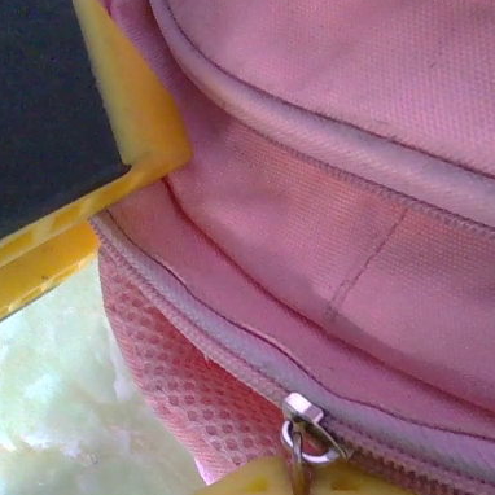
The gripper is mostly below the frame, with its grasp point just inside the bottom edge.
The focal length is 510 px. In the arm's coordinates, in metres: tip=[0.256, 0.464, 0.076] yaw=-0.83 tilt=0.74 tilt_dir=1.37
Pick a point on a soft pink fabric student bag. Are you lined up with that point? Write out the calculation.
Soft pink fabric student bag: at (426, 228)
Where the gripper would land if lowered vertically: (398, 438)
Offset right in the picture ~ 0.028 m
Offset up in the picture ~ 0.044 m
Picture right, in the arm's axes = (cos(yaw), sin(yaw)) = (cos(-0.83), sin(-0.83)) = (0.675, -0.738)
Picture up, in the arm's axes = (-sin(yaw), cos(yaw)) = (0.738, 0.675)
Move = offset right * picture right + offset up * picture up = 0.028 * (0.675, -0.738) + 0.044 * (0.738, 0.675) = (0.051, 0.009) m
New position = tip + move = (0.256, 0.464) + (0.051, 0.009) = (0.307, 0.473) m
Length of the move = sqrt(0.051**2 + 0.009**2) = 0.052 m
Lined up (within 0.02 m)? 0.052 >= 0.02, so no
